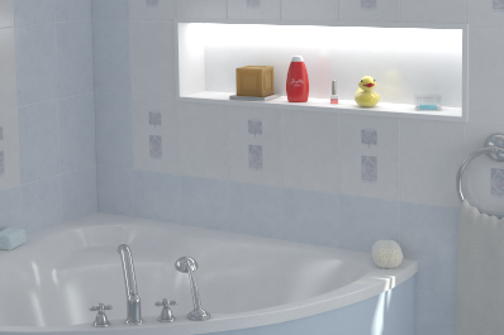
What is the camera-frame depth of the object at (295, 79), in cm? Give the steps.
Edge pixels: (297, 56), (297, 102)
Actual size parallel to the image plane ≈ 18.8 cm
Size in the image = 102 − 56 = 46 px
Focal length ≈ 1120 px
Distance from the camera = focal length × actual size ÷ size in the image = 1120 × 18.8 ÷ 46 = 457.7 cm
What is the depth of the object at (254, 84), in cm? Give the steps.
Edge pixels: (235, 82), (273, 82)
Actual size parallel to the image plane ≈ 15.8 cm
Size in the image = 273 − 235 = 38 px
Distance from the camera = focal length × actual size ÷ size in the image = 1120 × 15.8 ÷ 38 = 465.7 cm
